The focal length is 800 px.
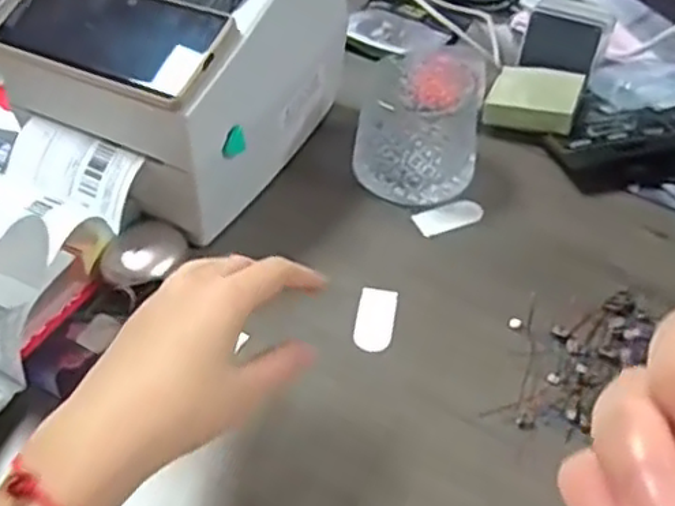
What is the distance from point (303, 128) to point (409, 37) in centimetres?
18.7

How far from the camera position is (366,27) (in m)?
0.761

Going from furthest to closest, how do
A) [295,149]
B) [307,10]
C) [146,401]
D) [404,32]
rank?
[404,32] → [295,149] → [307,10] → [146,401]

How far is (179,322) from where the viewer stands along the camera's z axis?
356 mm

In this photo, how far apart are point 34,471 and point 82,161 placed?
0.267 meters

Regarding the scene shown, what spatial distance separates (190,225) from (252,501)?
0.616 feet

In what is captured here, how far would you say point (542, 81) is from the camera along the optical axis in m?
0.652

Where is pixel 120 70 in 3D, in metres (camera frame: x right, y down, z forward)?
(-0.140, -0.118, 0.494)

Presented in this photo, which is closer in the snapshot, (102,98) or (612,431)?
(612,431)

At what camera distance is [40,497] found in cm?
29.7

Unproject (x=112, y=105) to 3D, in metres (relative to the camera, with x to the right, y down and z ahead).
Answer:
(-0.146, -0.096, 0.498)

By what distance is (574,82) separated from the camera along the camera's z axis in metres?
0.655

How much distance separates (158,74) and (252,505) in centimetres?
25.9

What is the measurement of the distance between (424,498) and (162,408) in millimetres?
178

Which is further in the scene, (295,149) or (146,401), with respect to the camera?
(295,149)

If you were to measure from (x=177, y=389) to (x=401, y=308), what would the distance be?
231 mm

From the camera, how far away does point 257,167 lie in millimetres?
578

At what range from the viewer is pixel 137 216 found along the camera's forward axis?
0.555 metres

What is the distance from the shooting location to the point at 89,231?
20.54 inches

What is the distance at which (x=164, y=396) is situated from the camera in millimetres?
331

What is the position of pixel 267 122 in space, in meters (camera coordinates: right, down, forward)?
(-0.050, -0.092, 0.555)

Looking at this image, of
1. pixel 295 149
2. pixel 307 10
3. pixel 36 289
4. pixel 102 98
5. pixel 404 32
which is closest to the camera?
pixel 36 289
